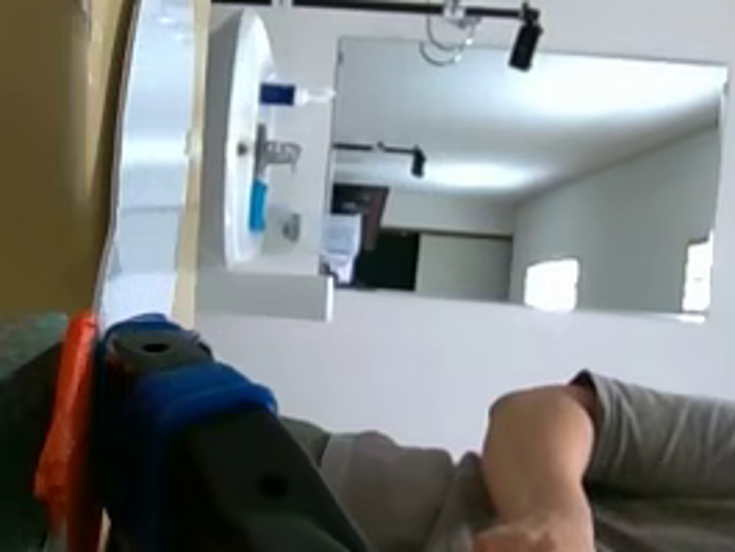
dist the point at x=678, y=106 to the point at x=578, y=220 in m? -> 0.34
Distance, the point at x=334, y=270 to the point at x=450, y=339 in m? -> 0.32
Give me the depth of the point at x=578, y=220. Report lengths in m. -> 2.77
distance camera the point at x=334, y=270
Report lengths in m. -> 2.63
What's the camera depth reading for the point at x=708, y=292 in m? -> 2.54
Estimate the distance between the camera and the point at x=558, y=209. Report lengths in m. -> 2.78
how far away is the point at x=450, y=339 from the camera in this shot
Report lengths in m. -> 2.55
